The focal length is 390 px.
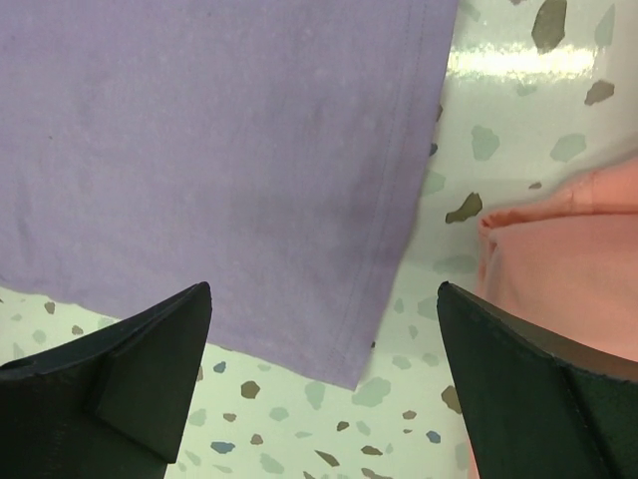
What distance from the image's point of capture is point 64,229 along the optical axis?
246 mm

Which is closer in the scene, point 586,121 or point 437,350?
point 586,121

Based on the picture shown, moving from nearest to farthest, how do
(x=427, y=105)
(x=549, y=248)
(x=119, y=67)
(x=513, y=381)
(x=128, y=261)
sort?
(x=513, y=381), (x=549, y=248), (x=427, y=105), (x=119, y=67), (x=128, y=261)

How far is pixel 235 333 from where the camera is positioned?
24.2 cm

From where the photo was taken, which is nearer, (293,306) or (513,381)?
(513,381)

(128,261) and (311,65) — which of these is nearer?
(311,65)

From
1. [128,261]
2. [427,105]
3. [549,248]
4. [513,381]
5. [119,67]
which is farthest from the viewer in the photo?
[128,261]

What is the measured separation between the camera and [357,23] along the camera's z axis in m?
0.171

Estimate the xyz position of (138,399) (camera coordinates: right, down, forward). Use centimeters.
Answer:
(-4.5, 3.6, 9.2)

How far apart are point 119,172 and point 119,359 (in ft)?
0.564

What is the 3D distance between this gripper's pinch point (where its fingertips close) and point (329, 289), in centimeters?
6.8

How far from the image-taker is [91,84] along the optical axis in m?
0.209

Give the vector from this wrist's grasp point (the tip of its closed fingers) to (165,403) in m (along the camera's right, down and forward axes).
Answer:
(-0.043, 0.026, -0.042)

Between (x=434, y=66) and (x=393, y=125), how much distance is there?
0.030 metres

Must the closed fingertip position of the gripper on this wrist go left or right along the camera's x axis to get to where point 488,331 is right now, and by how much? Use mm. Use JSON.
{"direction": "right", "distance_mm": 44}

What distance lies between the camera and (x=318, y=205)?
20.3cm

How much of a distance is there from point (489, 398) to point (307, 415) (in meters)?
0.173

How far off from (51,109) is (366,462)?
0.286 meters

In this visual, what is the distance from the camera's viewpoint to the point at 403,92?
0.577 ft

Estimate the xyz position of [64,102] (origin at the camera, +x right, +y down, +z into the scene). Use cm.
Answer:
(-14.7, -8.0, 21.6)

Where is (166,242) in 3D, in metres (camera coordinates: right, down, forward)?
(-0.095, -0.002, 0.232)

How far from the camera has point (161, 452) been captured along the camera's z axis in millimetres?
105

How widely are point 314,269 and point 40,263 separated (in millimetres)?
191

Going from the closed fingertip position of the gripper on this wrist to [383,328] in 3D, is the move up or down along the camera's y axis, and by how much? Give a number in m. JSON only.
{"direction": "down", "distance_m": 0.028}

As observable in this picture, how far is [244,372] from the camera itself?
0.251 metres

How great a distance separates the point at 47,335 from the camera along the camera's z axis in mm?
282

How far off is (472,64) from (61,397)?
17.9 centimetres
